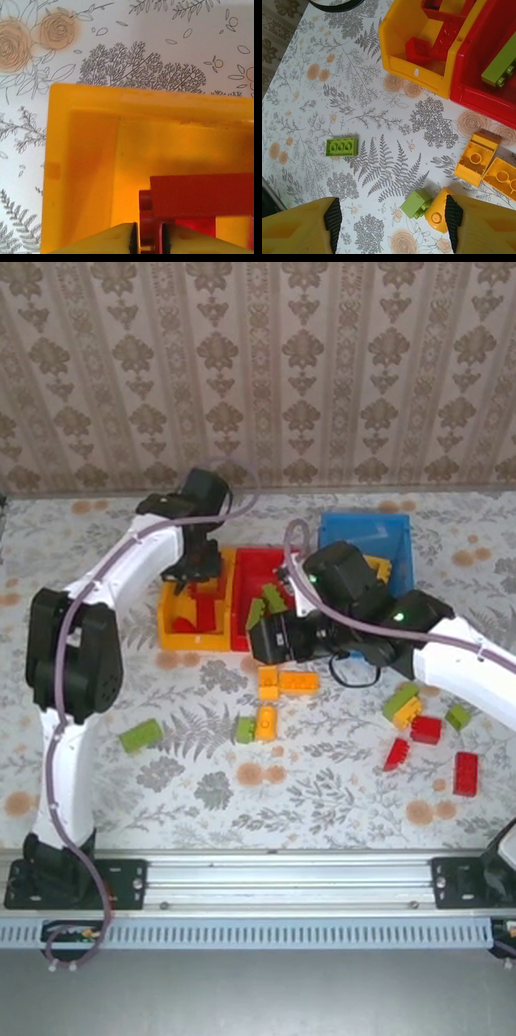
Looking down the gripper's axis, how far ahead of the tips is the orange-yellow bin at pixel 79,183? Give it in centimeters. Around 2.1 centimetres forward.
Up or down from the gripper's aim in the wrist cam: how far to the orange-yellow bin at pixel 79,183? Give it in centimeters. 1.0 centimetres up in the tool frame.
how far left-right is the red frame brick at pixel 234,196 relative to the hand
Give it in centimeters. About 3.2 centimetres to the right.
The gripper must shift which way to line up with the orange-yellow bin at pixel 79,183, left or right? Left.
